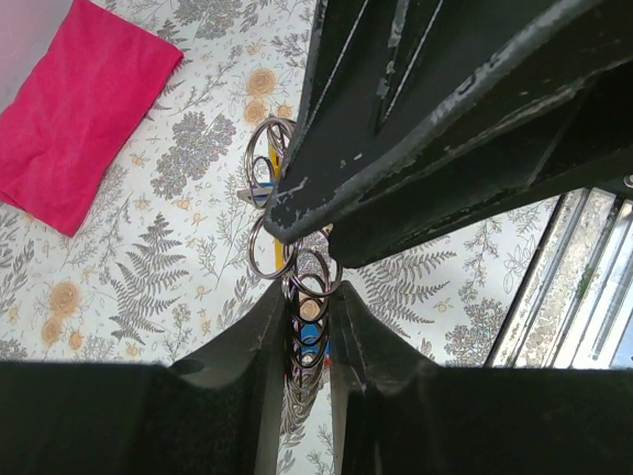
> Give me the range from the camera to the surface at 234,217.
Roughly 50.0 centimeters.
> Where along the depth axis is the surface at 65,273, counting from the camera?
Roughly 53.9 centimeters.
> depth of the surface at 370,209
Roughly 11.0 centimeters.
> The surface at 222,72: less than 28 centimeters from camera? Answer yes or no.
No.
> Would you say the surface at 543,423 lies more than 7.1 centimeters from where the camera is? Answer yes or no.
No.
